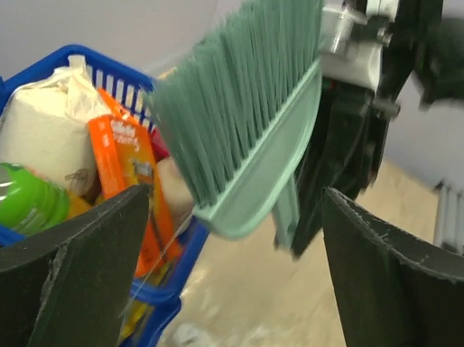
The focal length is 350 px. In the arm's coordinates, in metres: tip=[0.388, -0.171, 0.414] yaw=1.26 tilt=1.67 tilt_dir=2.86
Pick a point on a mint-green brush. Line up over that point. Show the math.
Mint-green brush: at (235, 110)
Where the gripper would land: (232, 194)
Gap right in the image ≈ -0.008 m
Gap up in the image ≈ 0.016 m
Image right, in the arm's axes = (cos(yaw), sin(yaw)) = (cos(1.26), sin(1.26)) = (0.306, 0.952)
Image up, in the arm's axes = (-sin(yaw), cos(yaw)) = (-0.952, 0.306)
Move = gap right * image right + gap up * image up = -0.008 * (0.306, 0.952) + 0.016 * (-0.952, 0.306) = (-0.018, -0.003) m
New position = tip + move = (0.388, -0.171) + (-0.018, -0.003) = (0.370, -0.174) m
Length of the move = sqrt((-0.018)^2 + (-0.003)^2) = 0.018 m
Lined up to begin with (within 0.02 m)? 0.018 < 0.02, so yes
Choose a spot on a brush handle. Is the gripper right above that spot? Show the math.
Brush handle: at (285, 212)
Where the gripper would land: (232, 194)
Gap right in the image ≈ 0.049 m
Gap up in the image ≈ 0.040 m (measured parallel to the ground, though from here the point appears below the landing spot)
Image right, in the arm's axes = (cos(yaw), sin(yaw)) = (cos(1.26), sin(1.26)) = (0.306, 0.952)
Image up, in the arm's axes = (-sin(yaw), cos(yaw)) = (-0.952, 0.306)
Move = gap right * image right + gap up * image up = 0.049 * (0.306, 0.952) + 0.040 * (-0.952, 0.306) = (-0.023, 0.059) m
New position = tip + move = (0.388, -0.171) + (-0.023, 0.059) = (0.365, -0.112) m
Length of the move = sqrt((-0.023)^2 + 0.059^2) = 0.063 m
Lined up (within 0.02 m)? 0.063 >= 0.02, so no
